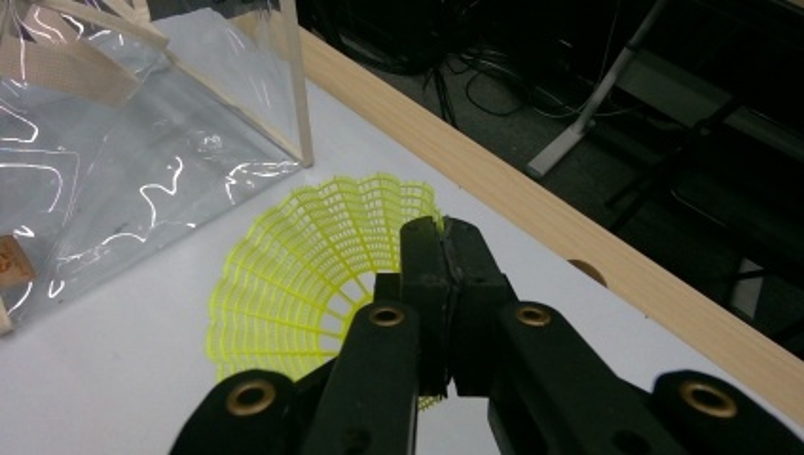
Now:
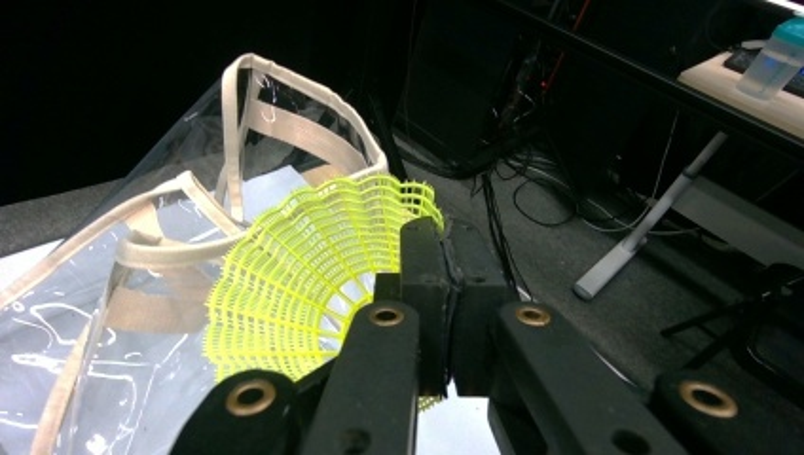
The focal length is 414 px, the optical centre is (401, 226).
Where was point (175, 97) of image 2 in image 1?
out of view
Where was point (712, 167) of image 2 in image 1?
[654, 37]
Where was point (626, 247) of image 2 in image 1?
[575, 130]
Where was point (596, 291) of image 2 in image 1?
[546, 170]
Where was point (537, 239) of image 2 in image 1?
[490, 128]
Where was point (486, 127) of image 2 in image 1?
[434, 17]
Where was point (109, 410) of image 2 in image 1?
[38, 193]
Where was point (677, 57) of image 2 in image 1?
out of view
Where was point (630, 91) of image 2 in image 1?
out of view
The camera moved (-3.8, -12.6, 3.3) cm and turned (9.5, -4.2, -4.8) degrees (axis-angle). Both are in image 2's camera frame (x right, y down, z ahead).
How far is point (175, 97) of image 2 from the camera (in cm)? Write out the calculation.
Same point in image 1: out of view, so can't triangulate
Estimated depth ≈ 112.7 cm
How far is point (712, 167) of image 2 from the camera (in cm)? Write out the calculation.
Same point in image 1: (654, 37)
Lens distortion: small
With the camera's turn undone = (654, 37) rotated by (-9.5, 4.2, 4.8) degrees = (694, 130)
Parallax in y = 130 - 167 = -37 px
Pixels from centre = 130 - 226 = -96 px
Depth = (focal length · move down - pixels from centre · move ahead) / parallax = (414 · (-12.6) - (-96) · 3.3) / (-37) = (-5216.4 - (-316.8)) / (-37) = -4899.6 / (-37) = 132.4 cm
